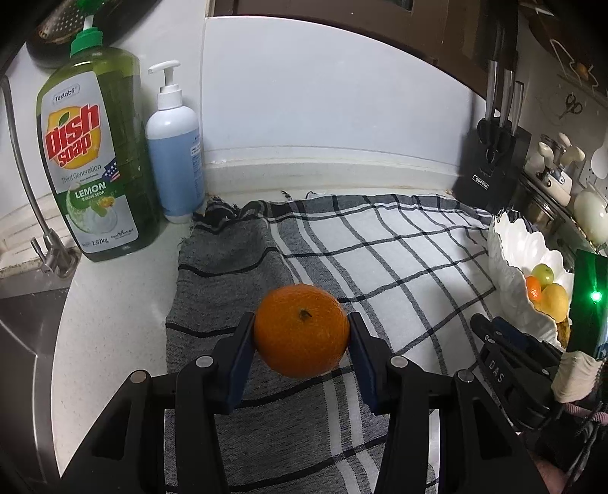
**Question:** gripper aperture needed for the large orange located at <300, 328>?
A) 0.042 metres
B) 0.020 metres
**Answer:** A)

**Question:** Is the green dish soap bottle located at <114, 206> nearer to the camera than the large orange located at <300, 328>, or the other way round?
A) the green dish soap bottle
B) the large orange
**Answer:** B)

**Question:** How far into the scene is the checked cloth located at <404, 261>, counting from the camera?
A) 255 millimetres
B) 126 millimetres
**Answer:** A)

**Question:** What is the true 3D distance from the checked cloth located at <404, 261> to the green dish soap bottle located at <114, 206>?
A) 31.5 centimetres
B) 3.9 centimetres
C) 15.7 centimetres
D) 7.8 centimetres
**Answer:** A)

